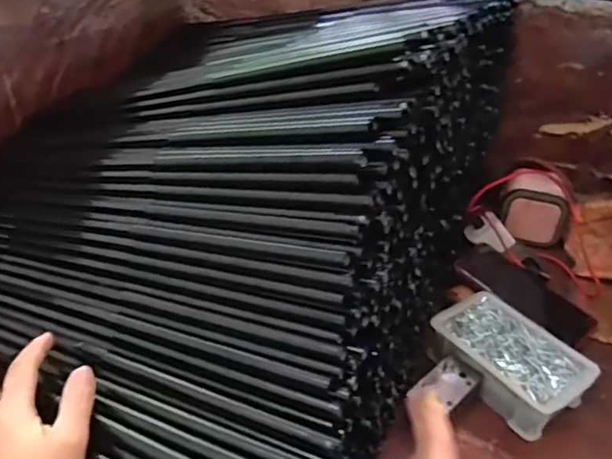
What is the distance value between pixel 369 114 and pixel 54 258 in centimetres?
32.4

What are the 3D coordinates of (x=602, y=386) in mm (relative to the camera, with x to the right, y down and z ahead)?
(323, 171, 598)

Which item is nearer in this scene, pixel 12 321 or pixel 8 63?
pixel 12 321

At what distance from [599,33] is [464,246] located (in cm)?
31.6

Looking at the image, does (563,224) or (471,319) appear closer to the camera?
(471,319)

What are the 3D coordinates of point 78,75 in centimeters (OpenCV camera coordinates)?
(-32.9, -22.3, 78.5)

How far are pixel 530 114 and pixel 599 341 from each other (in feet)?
1.075

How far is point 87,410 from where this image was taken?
36.8cm

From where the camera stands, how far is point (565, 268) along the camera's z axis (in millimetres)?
743

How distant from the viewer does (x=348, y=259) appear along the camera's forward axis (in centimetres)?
38.6

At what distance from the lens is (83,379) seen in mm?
380

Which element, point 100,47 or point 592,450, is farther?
point 100,47

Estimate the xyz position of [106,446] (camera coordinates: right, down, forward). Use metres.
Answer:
(-0.136, 0.148, 0.369)

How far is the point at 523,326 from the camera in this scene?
0.591 metres

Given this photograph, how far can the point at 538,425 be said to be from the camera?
520 mm

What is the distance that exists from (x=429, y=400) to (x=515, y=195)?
492mm

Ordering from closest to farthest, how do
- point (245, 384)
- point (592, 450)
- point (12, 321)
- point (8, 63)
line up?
point (245, 384) < point (12, 321) < point (592, 450) < point (8, 63)

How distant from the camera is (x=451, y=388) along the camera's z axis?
0.534 meters

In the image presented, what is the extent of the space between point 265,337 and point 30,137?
40.0cm

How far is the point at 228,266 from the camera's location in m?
0.452

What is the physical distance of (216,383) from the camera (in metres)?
0.411

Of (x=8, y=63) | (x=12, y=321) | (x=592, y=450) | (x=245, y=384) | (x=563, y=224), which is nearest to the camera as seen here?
(x=245, y=384)

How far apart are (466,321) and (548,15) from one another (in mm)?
421
